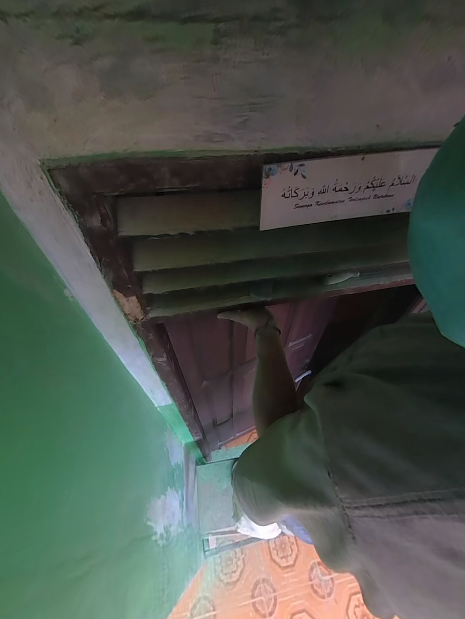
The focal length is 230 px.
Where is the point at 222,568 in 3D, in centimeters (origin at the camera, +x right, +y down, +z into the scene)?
(-7.1, 173.8, 151.9)

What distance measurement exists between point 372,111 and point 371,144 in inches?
1.66

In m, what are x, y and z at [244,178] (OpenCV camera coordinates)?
(0.017, -0.197, 0.335)

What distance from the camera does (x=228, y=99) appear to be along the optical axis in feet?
0.869

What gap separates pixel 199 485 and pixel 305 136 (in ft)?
4.457

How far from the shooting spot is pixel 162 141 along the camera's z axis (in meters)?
0.282

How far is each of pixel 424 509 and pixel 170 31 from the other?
0.395 metres

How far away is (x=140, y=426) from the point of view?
2.344 feet

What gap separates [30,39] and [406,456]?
0.424 m

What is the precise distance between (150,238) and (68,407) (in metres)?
0.406

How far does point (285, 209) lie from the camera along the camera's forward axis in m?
0.377

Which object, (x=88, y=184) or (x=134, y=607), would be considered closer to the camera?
(x=88, y=184)

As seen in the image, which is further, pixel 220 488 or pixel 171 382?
pixel 220 488

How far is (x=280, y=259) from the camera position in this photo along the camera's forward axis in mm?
473

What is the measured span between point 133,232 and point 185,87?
0.673 feet

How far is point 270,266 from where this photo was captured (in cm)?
48.3

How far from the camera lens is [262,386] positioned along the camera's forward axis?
1.494ft

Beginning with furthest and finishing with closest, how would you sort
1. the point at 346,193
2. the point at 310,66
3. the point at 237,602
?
the point at 237,602 → the point at 346,193 → the point at 310,66

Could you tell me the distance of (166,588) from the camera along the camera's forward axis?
0.655 metres

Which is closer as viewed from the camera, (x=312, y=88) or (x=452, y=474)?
(x=452, y=474)

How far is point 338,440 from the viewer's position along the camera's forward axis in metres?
0.120

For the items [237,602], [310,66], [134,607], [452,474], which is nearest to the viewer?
[452,474]

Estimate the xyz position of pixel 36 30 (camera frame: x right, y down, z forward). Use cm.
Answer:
(-17.8, -25.3, 20.3)
